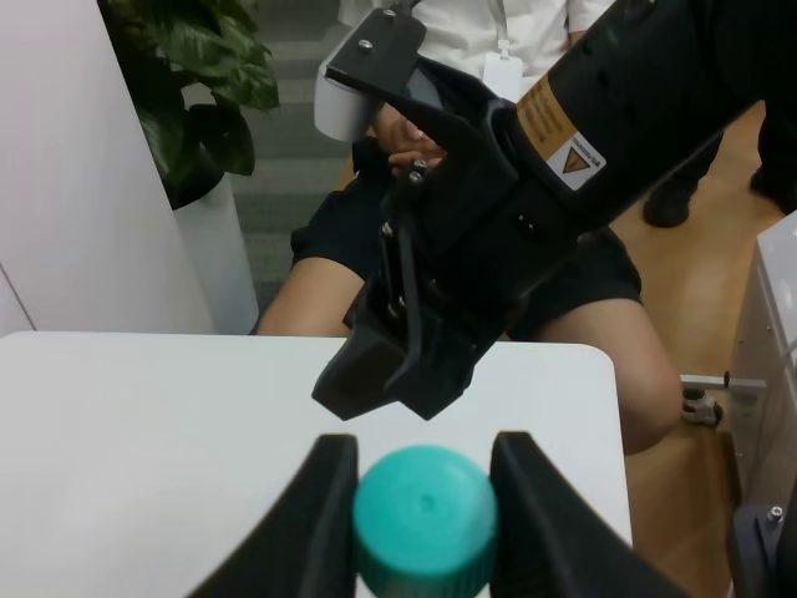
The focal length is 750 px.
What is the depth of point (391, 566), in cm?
10.0
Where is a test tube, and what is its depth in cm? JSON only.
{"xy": [425, 525], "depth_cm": 10.3}
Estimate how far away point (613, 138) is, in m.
0.247
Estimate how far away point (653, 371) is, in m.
0.888
